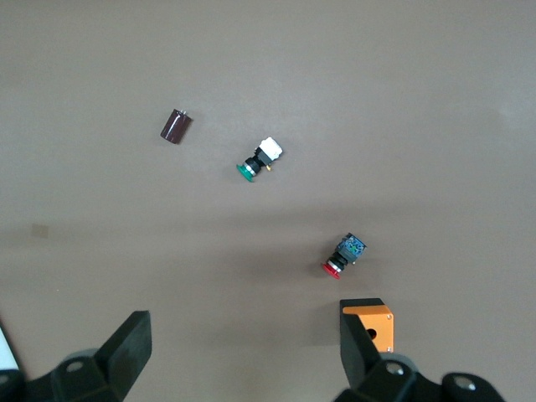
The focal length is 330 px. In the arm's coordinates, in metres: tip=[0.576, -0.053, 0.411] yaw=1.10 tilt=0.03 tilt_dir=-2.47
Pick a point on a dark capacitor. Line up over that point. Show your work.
Dark capacitor: pixel (176, 127)
Going straight down, the gripper lands at: (267, 211)
Error right in the picture ≈ -0.149 m
Error up in the picture ≈ 0.145 m
Picture right, in the arm's axes = (cos(yaw), sin(yaw)) = (cos(1.10), sin(1.10)) = (0.454, 0.891)
Picture up, in the arm's axes = (-sin(yaw), cos(yaw)) = (-0.891, 0.454)
Move = error right × picture right + error up × picture up = -0.149 × (0.454, 0.891) + 0.145 × (-0.891, 0.454) = (-0.197, -0.067) m
Goal = tip + move = (0.576, -0.053) + (-0.197, -0.067) = (0.379, -0.120) m
Distance to move = √((-0.197)² + (-0.067)²) = 0.208 m
Lined up to begin with (within 0.02 m)? 0.208 ≥ 0.02, so no
